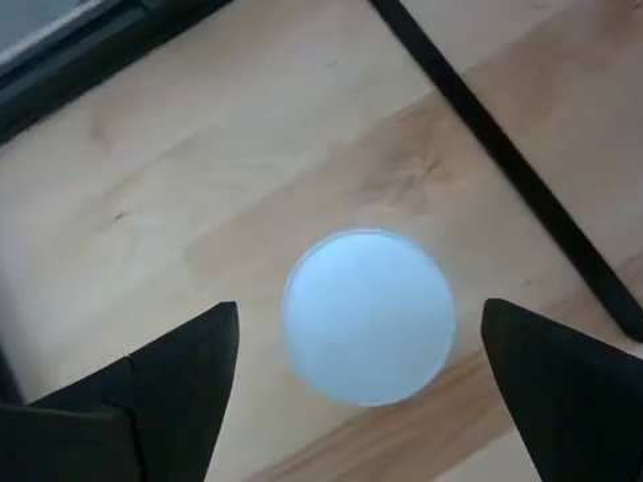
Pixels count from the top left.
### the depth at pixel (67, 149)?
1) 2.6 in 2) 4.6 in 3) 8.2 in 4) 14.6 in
3

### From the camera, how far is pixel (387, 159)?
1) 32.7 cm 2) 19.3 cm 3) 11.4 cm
2

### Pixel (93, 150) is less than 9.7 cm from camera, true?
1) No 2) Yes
1

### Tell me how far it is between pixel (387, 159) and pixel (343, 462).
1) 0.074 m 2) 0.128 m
2

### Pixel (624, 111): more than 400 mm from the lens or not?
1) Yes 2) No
2

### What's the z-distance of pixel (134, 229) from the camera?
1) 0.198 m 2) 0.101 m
1

